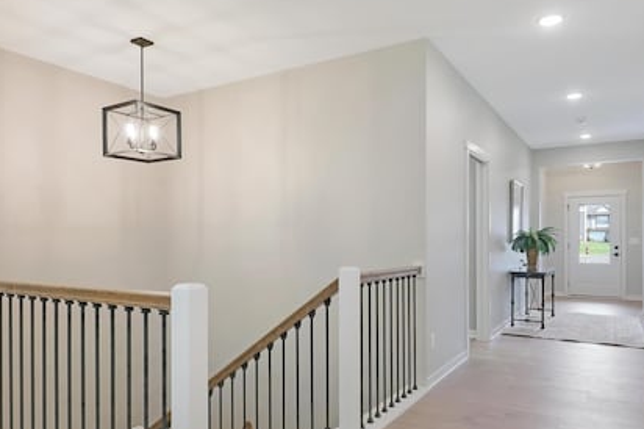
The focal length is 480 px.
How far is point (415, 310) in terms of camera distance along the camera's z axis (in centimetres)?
360

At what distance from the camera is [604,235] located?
30.4 feet

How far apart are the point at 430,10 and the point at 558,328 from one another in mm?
4463

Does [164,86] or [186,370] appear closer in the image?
[186,370]

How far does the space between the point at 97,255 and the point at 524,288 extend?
5582mm

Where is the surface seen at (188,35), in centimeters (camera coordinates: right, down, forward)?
(-99, -133, 370)

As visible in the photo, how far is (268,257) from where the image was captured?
453cm

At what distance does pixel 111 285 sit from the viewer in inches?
186

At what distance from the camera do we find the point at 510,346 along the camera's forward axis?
4.96 metres

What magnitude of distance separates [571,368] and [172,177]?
14.2 ft

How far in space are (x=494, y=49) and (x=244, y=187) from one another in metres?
2.52

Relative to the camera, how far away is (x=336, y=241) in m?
4.08

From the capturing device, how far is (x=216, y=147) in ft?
16.2

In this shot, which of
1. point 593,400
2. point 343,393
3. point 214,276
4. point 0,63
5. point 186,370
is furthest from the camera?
point 214,276

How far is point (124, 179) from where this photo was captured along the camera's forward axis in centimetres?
485

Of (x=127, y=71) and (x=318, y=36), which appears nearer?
(x=318, y=36)

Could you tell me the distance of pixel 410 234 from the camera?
366cm

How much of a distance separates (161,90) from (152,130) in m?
1.83

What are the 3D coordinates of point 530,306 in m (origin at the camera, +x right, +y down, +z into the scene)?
(3.36, 1.48, 7.56)

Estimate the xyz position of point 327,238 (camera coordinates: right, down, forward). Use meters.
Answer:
(0.05, 0.21, 4.13)

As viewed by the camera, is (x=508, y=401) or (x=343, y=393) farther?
(x=508, y=401)

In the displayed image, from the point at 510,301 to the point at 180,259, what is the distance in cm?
430

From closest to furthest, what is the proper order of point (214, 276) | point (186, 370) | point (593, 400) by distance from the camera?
point (186, 370) → point (593, 400) → point (214, 276)
